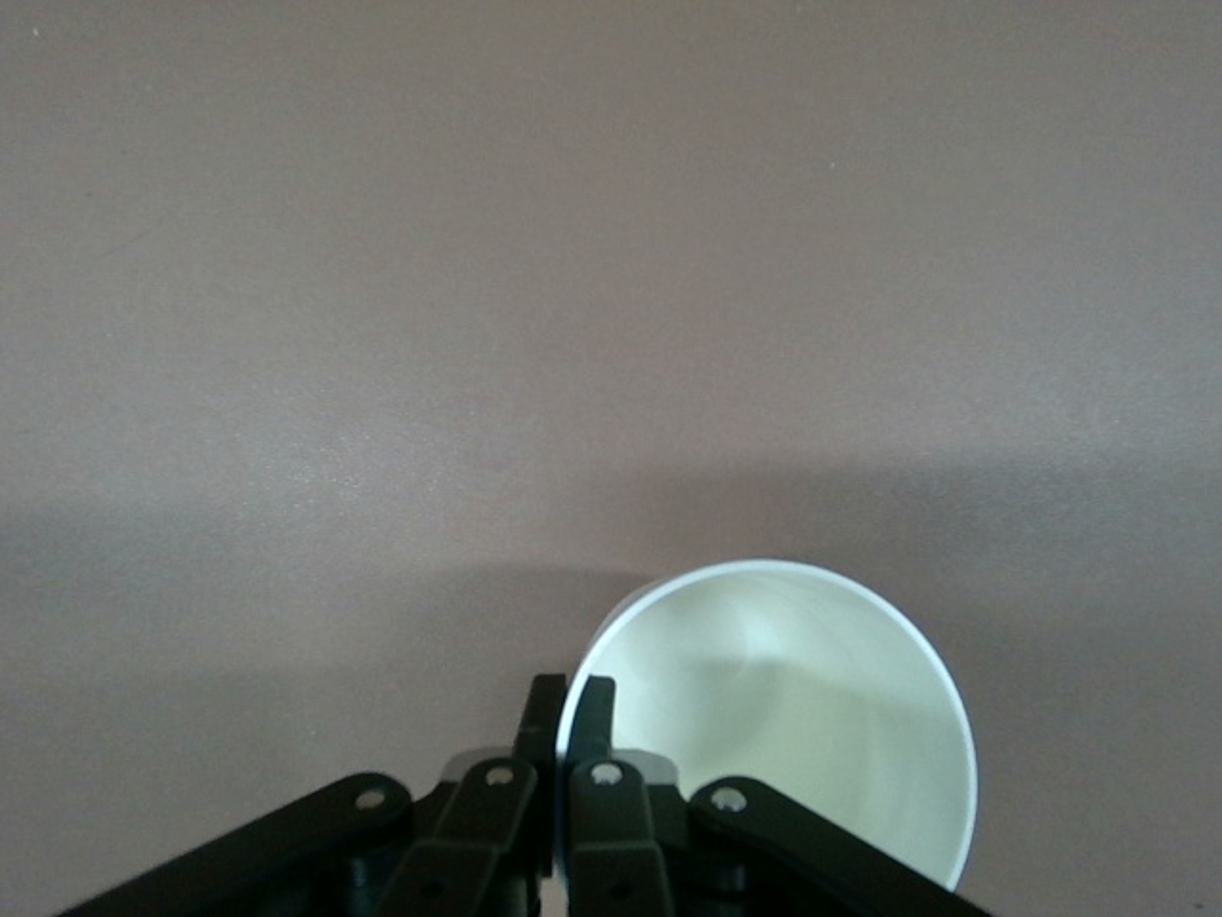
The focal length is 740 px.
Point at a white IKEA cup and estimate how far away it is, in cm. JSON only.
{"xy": [774, 673], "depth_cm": 20.0}
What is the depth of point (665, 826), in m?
0.111
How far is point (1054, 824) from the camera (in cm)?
23.3
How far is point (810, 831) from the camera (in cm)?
10.3
